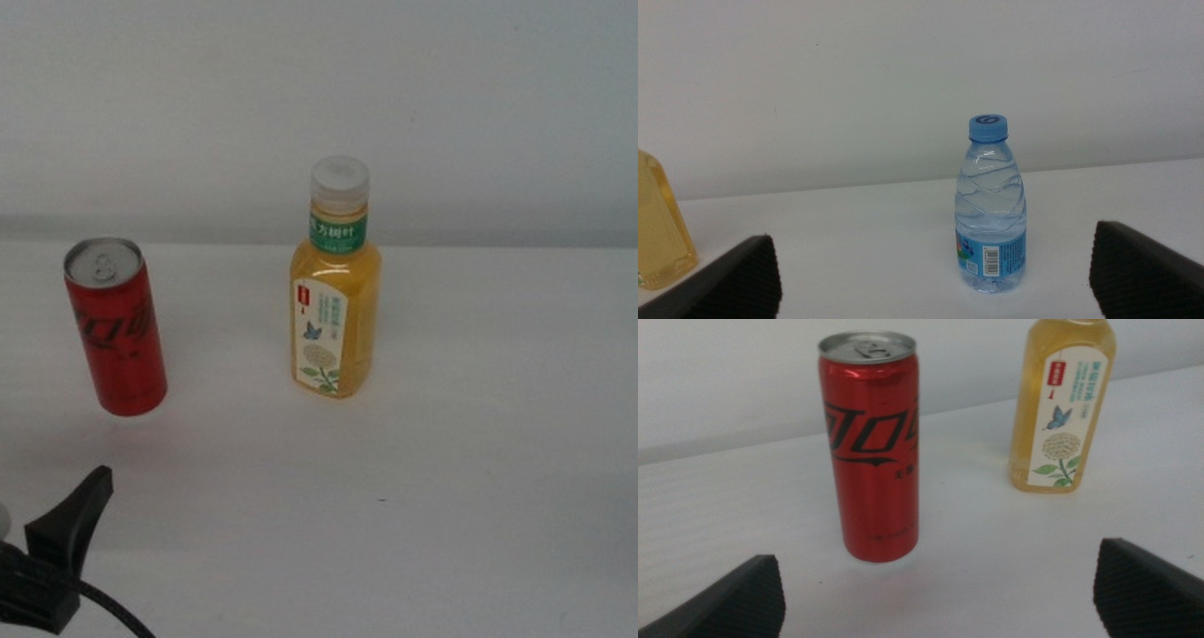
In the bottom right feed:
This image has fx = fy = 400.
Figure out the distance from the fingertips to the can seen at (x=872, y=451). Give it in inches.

about 4.9 inches

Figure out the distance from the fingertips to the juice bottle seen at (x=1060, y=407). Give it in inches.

about 8.8 inches

